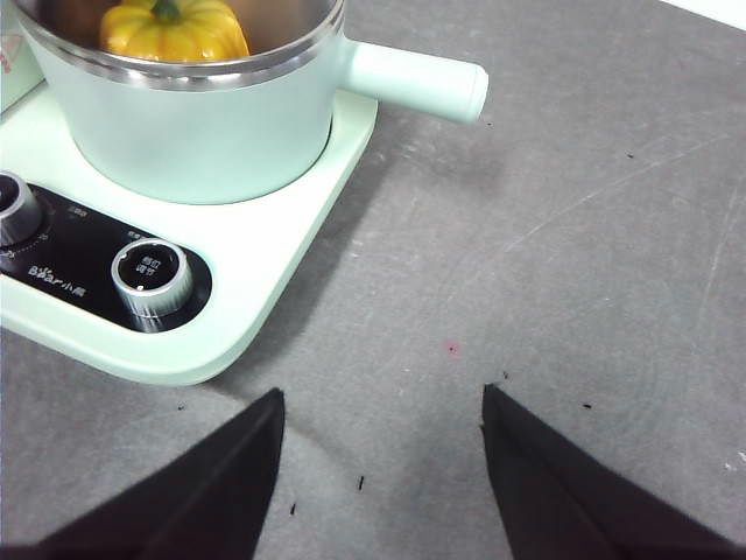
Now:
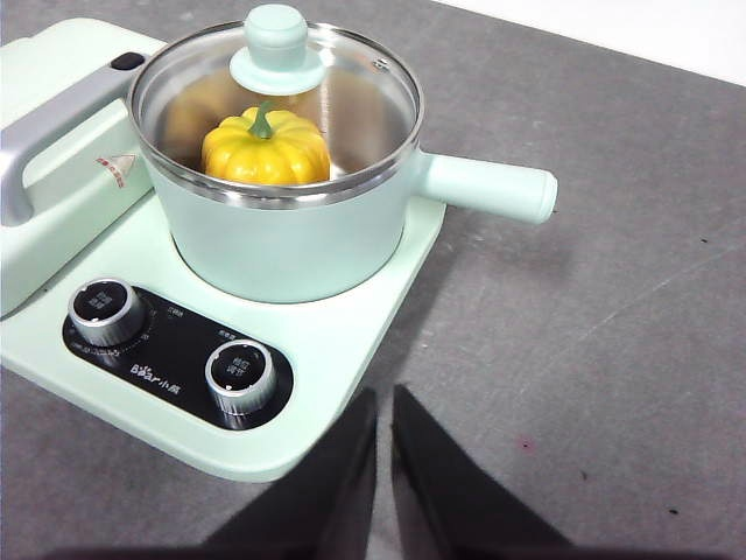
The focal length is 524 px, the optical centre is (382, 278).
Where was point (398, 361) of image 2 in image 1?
[326, 270]
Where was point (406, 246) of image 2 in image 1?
[334, 150]
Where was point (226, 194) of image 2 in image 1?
[125, 72]
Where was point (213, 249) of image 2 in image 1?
[115, 139]
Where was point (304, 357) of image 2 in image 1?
[224, 260]
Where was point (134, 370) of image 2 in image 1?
[33, 272]
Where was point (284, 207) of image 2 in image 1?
[192, 88]
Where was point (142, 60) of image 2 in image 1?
out of view
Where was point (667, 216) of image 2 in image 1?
[597, 132]
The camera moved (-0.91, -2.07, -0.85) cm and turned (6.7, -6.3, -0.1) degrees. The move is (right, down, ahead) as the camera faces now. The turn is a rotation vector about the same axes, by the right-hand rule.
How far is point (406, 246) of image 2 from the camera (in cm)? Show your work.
In image 1: (334, 150)
Lens distortion: small
Without the rotation = (334, 150) rotated by (-6.7, 6.3, 0.1) degrees = (392, 214)
Disparity in y = 214 - 246 = -32 px
Pixels from centre = 214 - 278 = -64 px
Depth = (focal length * move down - pixels from centre * move ahead) / disparity = (524 * (-2.07) - (-64) * (-0.85)) / (-32) = (-1084.68 - 54.4) / (-32) = -1139.08 / (-32) = 35.6 cm
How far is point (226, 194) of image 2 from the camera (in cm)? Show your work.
In image 1: (125, 72)
Lens distortion: small
Without the rotation = (125, 72) rotated by (-6.7, 6.3, 0.1) degrees = (201, 147)
Disparity in y = 147 - 194 = -47 px
Pixels from centre = 147 - 278 = -131 px
Depth = (focal length * move down - pixels from centre * move ahead) / disparity = (524 * (-2.07) - (-131) * (-0.85)) / (-47) = (-1084.68 - 111.35) / (-47) = -1196.03 / (-47) = 25.4 cm
